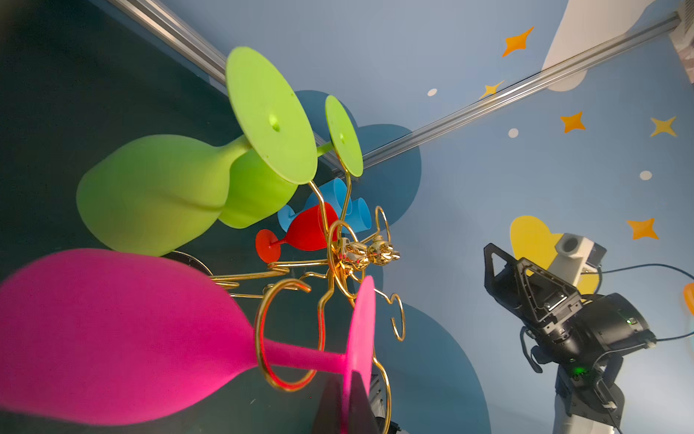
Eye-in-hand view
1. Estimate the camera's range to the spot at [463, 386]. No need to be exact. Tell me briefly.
29 inches, roughly.
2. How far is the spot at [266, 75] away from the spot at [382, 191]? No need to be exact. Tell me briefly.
It's about 32 inches.
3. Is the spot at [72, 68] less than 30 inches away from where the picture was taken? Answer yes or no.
Yes
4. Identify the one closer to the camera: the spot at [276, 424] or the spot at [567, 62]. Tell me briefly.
The spot at [276, 424] is nearer.
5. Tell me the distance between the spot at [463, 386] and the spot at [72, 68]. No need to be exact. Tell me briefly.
~42 inches
